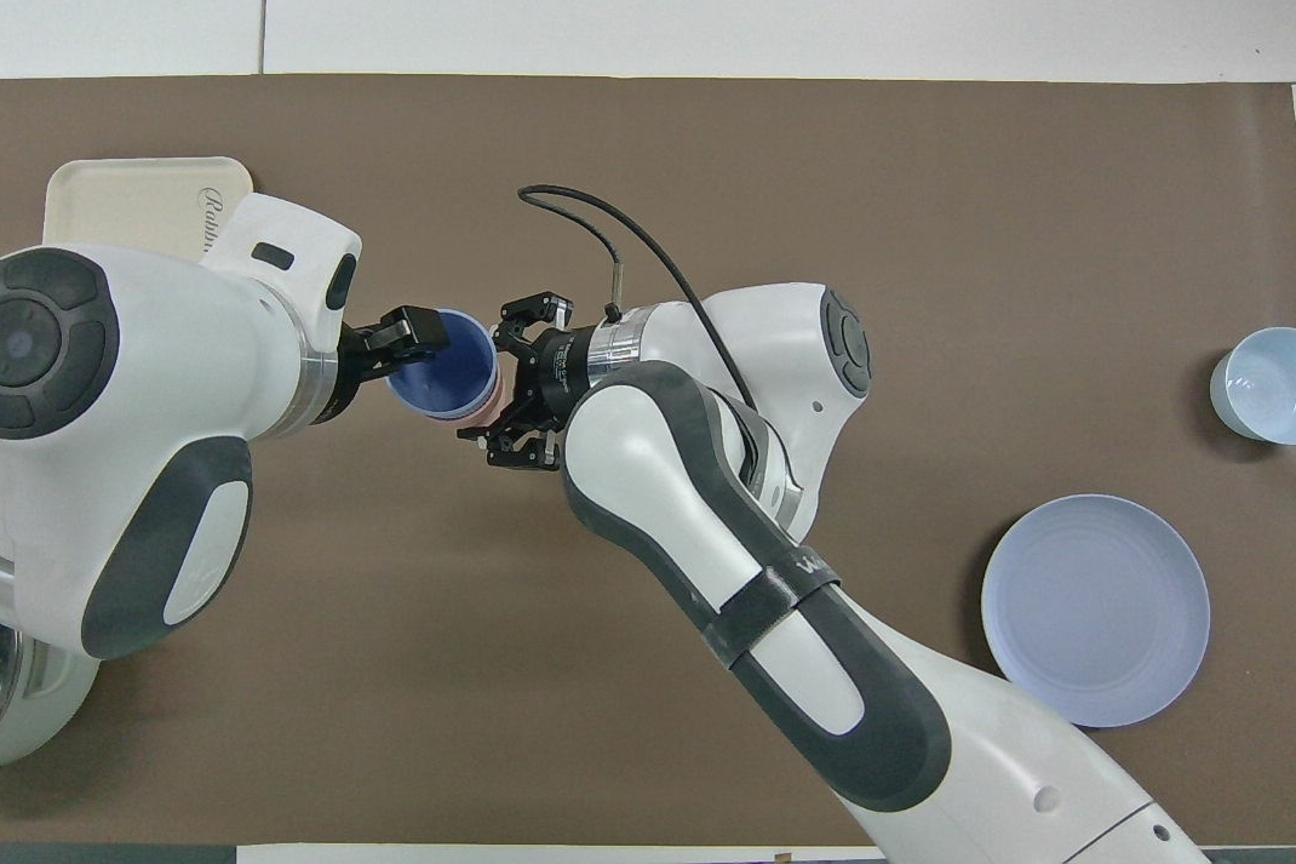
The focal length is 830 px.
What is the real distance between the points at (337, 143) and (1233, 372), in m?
0.964
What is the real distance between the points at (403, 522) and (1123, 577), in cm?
72.8
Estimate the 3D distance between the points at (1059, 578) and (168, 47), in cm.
110.0
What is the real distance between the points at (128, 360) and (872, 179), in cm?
78.3
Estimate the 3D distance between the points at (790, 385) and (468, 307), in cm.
47.6
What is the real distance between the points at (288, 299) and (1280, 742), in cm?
98.9
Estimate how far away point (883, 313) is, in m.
0.876
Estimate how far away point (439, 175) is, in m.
0.886
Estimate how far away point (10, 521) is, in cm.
31.6
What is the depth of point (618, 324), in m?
0.570
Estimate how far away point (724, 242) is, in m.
0.883
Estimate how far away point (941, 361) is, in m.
0.870
